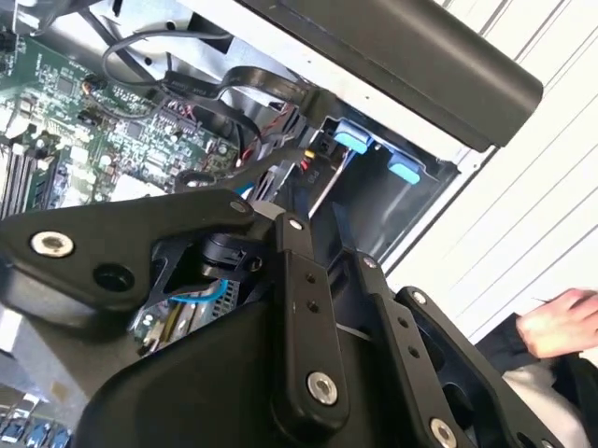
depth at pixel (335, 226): 6 in.
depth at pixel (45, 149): 12 in.
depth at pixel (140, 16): 8 in.
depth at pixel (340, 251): 5 in.
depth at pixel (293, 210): 5 in.
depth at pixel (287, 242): 4 in.
